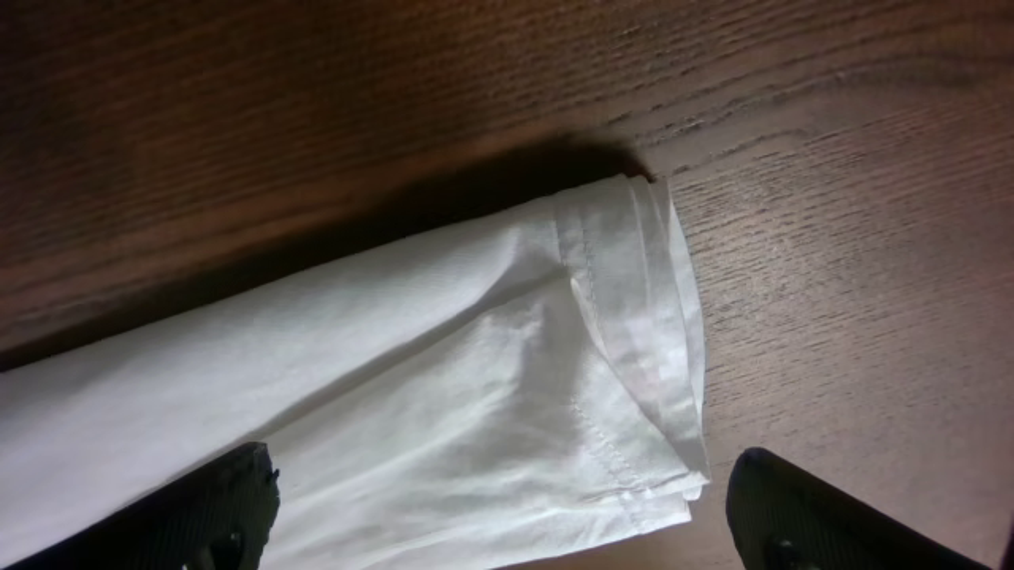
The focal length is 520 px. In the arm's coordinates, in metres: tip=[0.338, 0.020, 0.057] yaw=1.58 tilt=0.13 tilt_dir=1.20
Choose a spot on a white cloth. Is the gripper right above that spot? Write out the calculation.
White cloth: pixel (460, 372)
Where the gripper would land: (481, 335)
Offset right in the picture: about -0.006 m
Offset up in the picture: about -0.012 m
Picture right, in the arm's axes = (cos(yaw), sin(yaw)) = (cos(1.58), sin(1.58)) = (-0.009, 1.000)
Picture up, in the arm's axes = (-sin(yaw), cos(yaw)) = (-1.000, -0.009)
Move = offset right * picture right + offset up * picture up = -0.006 * (-0.009, 1.000) + (-0.012) * (-1.000, -0.009) = (0.012, -0.006) m
New position = tip + move = (0.338, 0.020) + (0.012, -0.006) = (0.350, 0.014) m
Length of the move = sqrt(0.012^2 + (-0.006)^2) = 0.013 m
Lined up (within 0.02 m)? 0.013 < 0.02, so yes
